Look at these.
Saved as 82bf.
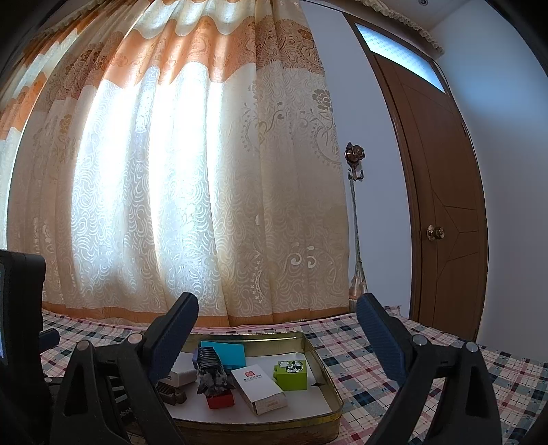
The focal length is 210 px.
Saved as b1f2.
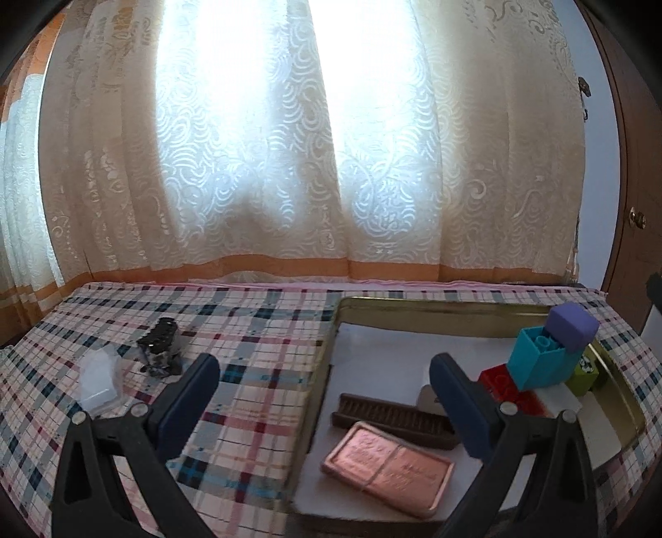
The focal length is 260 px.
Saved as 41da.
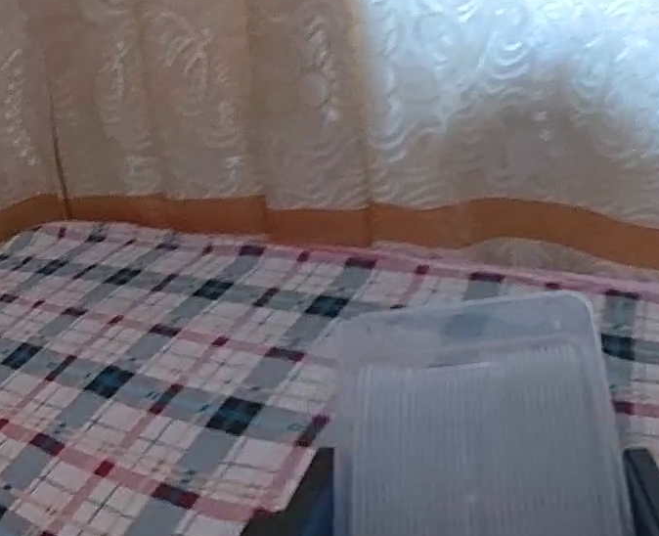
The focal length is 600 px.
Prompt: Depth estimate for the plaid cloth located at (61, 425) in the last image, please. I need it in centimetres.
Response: 27.7

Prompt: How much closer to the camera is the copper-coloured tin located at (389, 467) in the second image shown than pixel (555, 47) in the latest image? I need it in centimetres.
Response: 23.5

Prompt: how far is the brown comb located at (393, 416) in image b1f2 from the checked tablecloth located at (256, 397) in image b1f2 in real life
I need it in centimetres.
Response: 11.5

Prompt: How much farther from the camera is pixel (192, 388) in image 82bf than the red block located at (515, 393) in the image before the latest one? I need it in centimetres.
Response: 7.2

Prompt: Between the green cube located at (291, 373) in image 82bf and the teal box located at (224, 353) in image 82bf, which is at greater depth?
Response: teal box

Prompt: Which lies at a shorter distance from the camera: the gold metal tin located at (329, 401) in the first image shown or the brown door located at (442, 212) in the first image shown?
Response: gold metal tin

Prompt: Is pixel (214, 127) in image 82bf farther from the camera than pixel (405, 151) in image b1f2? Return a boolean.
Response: True

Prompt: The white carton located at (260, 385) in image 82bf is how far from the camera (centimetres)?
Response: 20.3

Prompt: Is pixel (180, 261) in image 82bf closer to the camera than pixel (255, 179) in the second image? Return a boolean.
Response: False

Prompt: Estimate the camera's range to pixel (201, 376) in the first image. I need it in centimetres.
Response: 17.4

